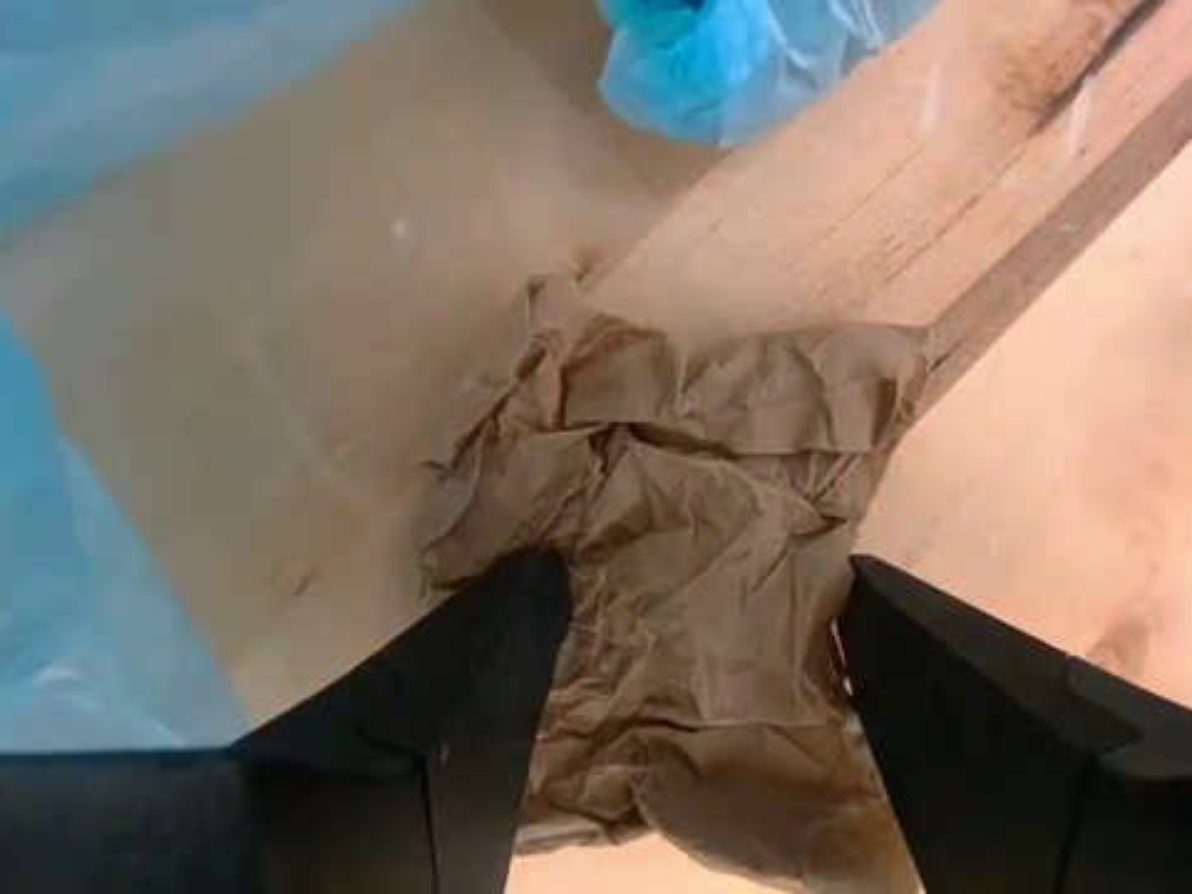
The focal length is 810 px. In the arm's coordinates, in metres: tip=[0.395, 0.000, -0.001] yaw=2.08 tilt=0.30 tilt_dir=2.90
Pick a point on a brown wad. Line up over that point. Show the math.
Brown wad: at (686, 547)
Spot straight below the gripper: (689, 595)
Offset right in the picture ~ -0.004 m
Offset up in the picture ~ 0.010 m
Picture right, in the arm's axes = (cos(yaw), sin(yaw)) = (cos(2.08), sin(2.08)) = (-0.487, 0.873)
Picture up, in the arm's axes = (-sin(yaw), cos(yaw)) = (-0.873, -0.487)
Move = offset right * picture right + offset up * picture up = -0.004 * (-0.487, 0.873) + 0.010 * (-0.873, -0.487) = (-0.007, -0.008) m
Goal = tip + move = (0.395, 0.000) + (-0.007, -0.008) = (0.388, -0.008) m
Distance to move = sqrt((-0.007)**2 + (-0.008)**2) = 0.011 m
Already lined up (within 0.02 m)? 0.011 < 0.02, so yes
